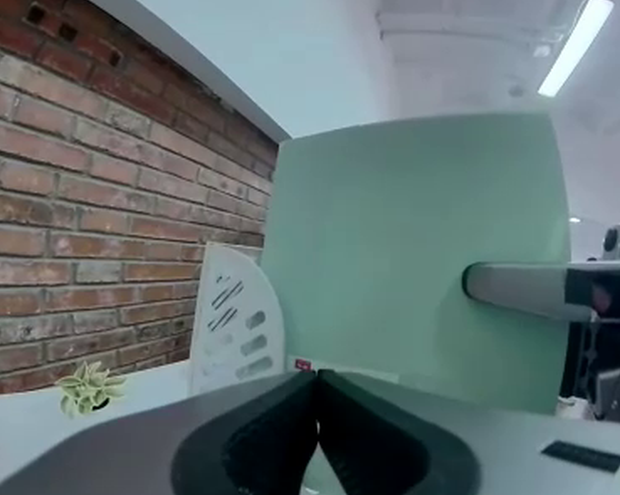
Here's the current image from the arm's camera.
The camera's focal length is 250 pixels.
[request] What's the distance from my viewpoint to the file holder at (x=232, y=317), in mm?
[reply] 208 mm
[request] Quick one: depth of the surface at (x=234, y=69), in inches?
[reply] 21.4 in
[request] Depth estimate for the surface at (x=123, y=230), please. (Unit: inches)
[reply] 20.5 in
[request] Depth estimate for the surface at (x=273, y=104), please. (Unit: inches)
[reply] 28.4 in
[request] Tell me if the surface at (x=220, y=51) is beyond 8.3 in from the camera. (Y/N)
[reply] Y
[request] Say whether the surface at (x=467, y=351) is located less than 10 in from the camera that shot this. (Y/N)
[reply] Y
